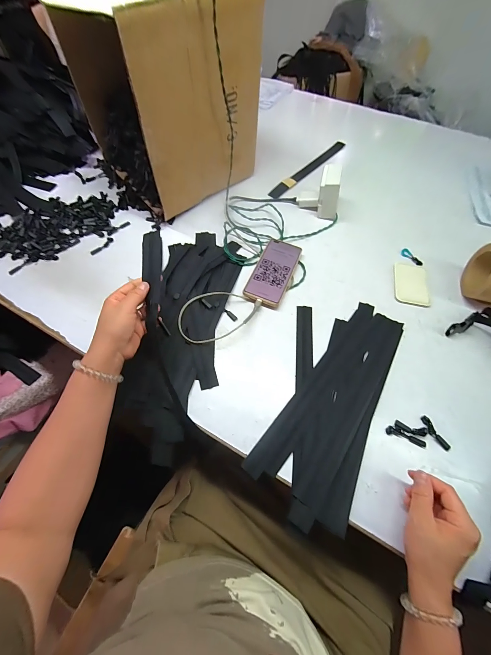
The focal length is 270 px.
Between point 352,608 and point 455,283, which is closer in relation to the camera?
point 352,608

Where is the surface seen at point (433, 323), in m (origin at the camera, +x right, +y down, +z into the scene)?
(0.357, -0.007, 0.514)

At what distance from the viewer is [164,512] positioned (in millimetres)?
447

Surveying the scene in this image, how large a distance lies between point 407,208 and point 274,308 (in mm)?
487

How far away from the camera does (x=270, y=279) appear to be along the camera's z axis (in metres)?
0.545

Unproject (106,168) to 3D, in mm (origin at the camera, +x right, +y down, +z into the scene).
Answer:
(-365, -418, 713)

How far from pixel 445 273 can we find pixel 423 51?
160.5 cm

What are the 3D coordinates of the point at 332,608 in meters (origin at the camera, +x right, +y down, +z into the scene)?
(0.126, 0.407, 0.393)

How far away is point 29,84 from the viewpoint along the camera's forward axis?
0.667 meters

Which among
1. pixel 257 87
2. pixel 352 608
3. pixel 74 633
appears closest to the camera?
pixel 352 608

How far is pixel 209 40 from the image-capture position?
458mm

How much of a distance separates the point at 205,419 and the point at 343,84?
6.272 ft

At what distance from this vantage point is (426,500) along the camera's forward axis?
1.086 ft

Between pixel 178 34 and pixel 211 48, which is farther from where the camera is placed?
pixel 211 48

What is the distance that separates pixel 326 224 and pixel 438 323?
1.056 feet

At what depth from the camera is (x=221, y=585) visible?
335 mm

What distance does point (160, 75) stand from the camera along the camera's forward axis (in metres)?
0.441

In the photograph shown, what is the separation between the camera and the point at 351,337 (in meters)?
0.503

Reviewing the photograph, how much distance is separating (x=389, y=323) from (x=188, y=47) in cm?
58.8

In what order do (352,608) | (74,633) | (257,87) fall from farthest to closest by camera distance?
(257,87) → (74,633) → (352,608)

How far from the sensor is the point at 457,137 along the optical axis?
35.51 inches

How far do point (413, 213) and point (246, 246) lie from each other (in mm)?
442

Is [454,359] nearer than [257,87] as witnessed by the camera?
Yes
